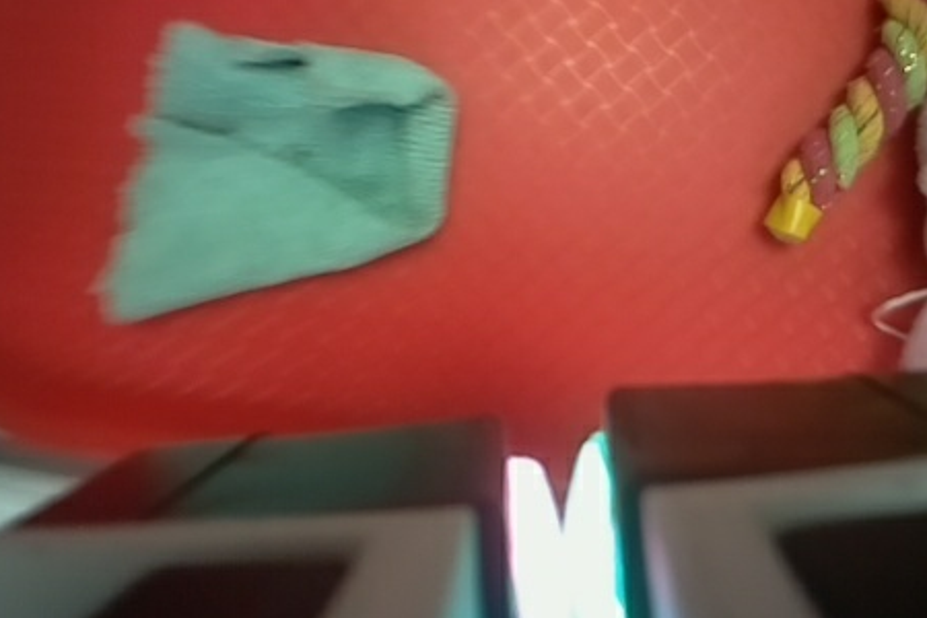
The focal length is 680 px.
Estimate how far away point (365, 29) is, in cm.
20.0
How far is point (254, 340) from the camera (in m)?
0.21
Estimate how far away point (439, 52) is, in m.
0.20
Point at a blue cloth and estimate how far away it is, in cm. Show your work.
Location: (295, 163)
Endpoints: (134, 169), (444, 218)
Size in the image = sqrt((444 - 134)**2 + (218 - 169)**2) = 314 px
Physical size ~ 9.5 cm
Depth = focal length * physical size / size in the image = 680 * 9.5 / 314 = 20.6 cm
